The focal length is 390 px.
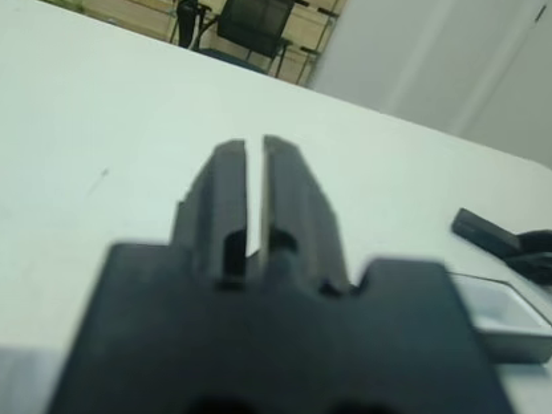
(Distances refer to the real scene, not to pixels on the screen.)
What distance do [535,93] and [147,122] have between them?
3102mm

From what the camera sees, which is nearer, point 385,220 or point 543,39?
point 385,220

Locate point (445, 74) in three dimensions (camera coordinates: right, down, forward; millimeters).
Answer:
(1296, -1017, 3028)

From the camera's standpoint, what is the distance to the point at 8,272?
15.5 centimetres

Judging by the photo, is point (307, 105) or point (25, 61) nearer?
point (25, 61)

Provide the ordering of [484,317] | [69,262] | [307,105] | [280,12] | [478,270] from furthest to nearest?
[280,12] > [307,105] > [478,270] > [484,317] > [69,262]

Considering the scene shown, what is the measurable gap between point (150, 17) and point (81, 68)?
246.9 centimetres

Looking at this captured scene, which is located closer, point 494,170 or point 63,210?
point 63,210

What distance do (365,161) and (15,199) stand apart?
363 millimetres

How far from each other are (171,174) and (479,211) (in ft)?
1.16

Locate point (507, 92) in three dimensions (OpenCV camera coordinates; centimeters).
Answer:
(169.2, -84.5, 292.2)

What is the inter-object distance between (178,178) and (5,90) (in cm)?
15.9

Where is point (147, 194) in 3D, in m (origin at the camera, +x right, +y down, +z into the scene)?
(-0.079, -0.008, 0.238)

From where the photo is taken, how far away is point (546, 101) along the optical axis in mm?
2621

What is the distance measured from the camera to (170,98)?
0.40m

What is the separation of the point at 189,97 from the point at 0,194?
269mm

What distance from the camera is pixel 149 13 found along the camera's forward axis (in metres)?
2.48

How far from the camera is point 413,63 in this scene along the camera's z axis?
9.723 feet

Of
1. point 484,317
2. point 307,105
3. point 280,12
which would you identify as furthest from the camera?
point 280,12

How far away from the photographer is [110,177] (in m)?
0.24

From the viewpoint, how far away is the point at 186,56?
1.985ft

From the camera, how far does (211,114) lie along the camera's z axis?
1.341 ft

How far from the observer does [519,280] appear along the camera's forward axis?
33.9 centimetres
